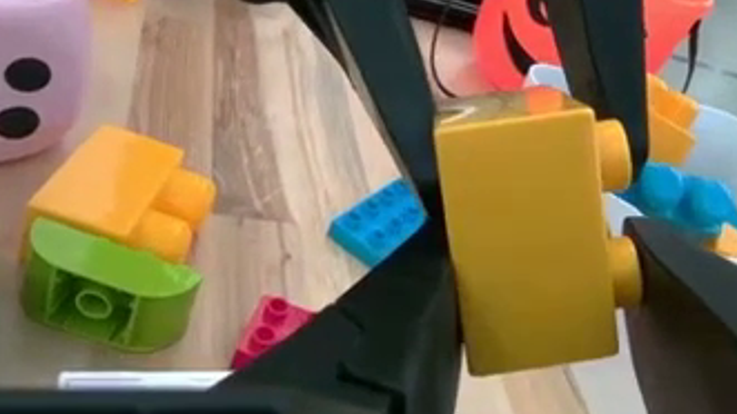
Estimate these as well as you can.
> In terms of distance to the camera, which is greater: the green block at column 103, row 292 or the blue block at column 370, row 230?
The blue block, it's more distant.
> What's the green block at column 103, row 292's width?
Around 3.8 cm across.
